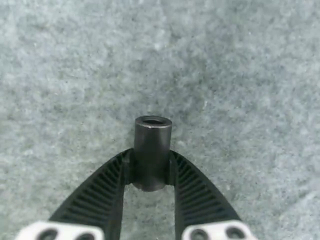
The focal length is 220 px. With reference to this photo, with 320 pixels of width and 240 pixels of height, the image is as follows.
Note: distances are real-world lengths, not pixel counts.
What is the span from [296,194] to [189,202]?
0.092 m

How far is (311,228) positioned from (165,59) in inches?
5.68

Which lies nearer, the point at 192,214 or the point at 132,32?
the point at 192,214

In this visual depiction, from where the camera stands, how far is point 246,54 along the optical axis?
5.09 inches

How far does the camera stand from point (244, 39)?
0.420 ft

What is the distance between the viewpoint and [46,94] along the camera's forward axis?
0.415 feet

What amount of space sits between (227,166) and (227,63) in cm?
6.1

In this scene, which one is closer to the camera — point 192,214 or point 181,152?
point 192,214

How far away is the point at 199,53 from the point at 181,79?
1.8 cm

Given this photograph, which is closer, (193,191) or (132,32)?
(193,191)

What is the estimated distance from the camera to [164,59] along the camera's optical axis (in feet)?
0.417

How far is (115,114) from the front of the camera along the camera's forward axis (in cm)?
13.0

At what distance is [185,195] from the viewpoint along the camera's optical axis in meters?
0.094

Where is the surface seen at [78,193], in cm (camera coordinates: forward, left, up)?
(9.0, 3.4, -2.9)

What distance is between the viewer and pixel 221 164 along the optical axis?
0.451 feet

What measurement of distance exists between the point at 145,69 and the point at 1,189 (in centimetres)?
10.9

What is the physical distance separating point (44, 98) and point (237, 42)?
0.113m

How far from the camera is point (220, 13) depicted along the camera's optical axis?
0.411 ft

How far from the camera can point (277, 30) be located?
0.128 m

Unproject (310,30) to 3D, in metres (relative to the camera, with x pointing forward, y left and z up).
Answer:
(0.129, -0.084, 0.052)

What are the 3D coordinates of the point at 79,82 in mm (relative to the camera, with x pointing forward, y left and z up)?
(127, 48, 21)
